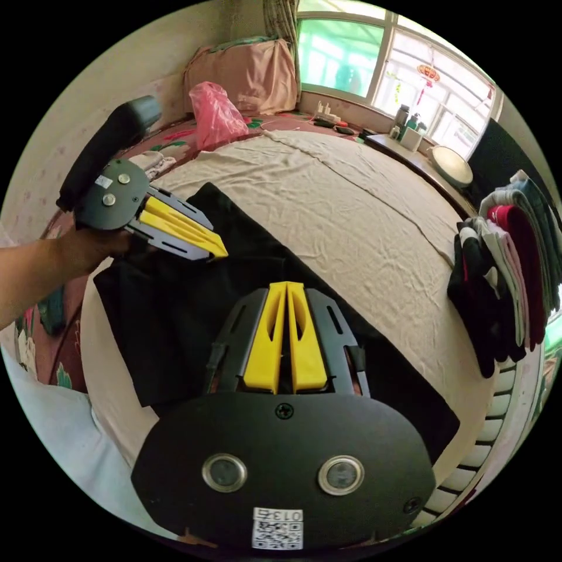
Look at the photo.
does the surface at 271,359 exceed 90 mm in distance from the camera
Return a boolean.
False
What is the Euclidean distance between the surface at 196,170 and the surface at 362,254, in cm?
Approximately 42.9 cm.
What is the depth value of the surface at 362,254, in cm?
Looks like 25.2 cm.
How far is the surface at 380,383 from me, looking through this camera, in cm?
Estimated at 16.9 cm.
